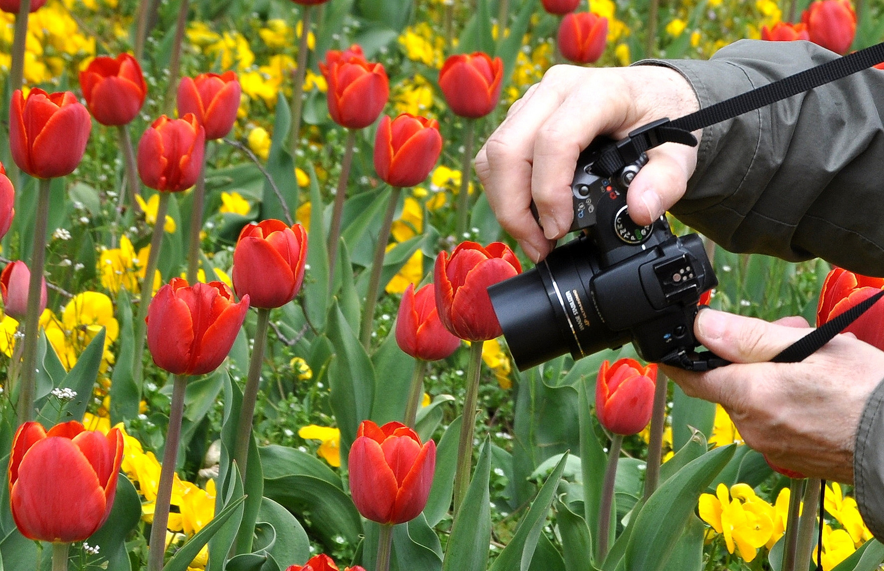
Measure the width of the red tulip near (63, 480) from the image. Answer in a sentence.
Answer:
That'd be about 6.6 centimetres.
how wide the flower stem near (35, 306) is? Tell me briefly.
Answer:
Best guess: 0.8 centimetres.
How far do you reckon the flower stem near (35, 306) is from the red tulip near (63, 480)? Tell me briefly.
Answer:
Around 27.2 centimetres.
Which is more close to camera, the red tulip near (63, 480) or the flower stem near (35, 306)? Answer in a sentence.
Answer:
That would be the red tulip.
